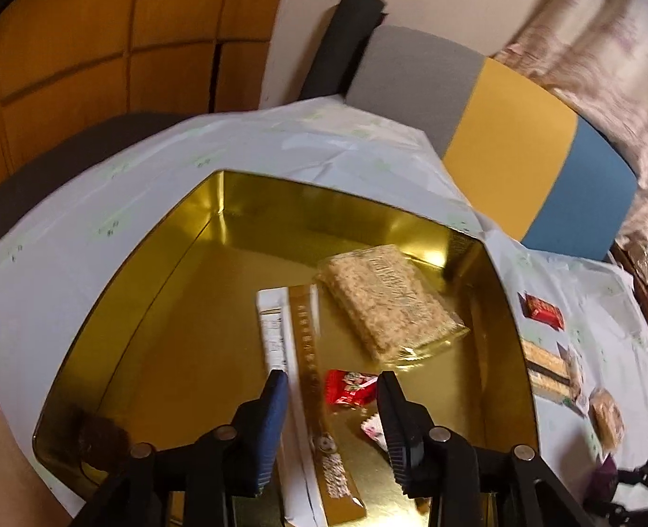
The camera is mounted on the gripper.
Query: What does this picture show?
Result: Black gripper jaws reach over a shiny gold tray holding a few wrapped snacks, on a table with a pale cover and more snacks at the right.
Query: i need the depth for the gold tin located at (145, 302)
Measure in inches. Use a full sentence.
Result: From the viewpoint of this photo, the gold tin located at (145, 302) is 7.3 inches away.
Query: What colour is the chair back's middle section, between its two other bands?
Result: Yellow.
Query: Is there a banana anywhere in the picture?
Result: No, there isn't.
